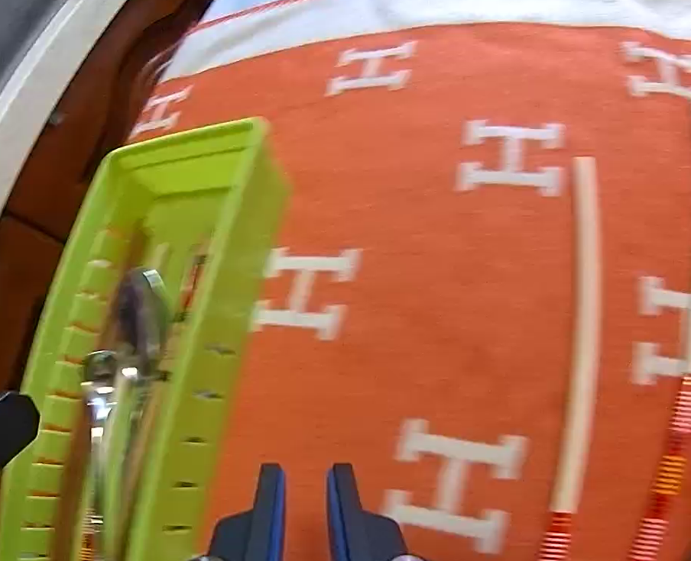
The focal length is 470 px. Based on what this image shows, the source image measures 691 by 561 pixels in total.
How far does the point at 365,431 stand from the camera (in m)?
0.183

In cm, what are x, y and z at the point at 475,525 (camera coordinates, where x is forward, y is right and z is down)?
(15.2, 5.0, 8.9)

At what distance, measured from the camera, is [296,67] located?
0.967 feet

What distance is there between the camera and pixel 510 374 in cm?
17.2

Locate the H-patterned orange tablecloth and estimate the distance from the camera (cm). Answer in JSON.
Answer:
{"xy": [455, 82], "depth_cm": 24.0}

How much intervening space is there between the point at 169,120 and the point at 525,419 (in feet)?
1.031

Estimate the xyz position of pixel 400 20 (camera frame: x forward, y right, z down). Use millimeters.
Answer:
(280, 40, -177)

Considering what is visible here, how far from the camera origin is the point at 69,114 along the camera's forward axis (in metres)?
0.347

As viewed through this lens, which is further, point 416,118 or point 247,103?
point 247,103

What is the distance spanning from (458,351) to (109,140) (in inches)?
15.05

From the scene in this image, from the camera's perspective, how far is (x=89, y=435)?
0.229m

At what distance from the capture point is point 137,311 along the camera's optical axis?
0.219m

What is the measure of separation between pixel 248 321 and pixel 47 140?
0.900 ft

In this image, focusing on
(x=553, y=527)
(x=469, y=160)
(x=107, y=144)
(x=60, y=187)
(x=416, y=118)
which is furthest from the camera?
(x=107, y=144)

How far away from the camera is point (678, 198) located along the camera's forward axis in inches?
6.76

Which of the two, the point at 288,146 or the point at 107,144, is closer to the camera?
the point at 288,146

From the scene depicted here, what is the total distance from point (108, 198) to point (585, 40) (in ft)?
0.982

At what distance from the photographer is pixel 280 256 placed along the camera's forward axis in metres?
0.234
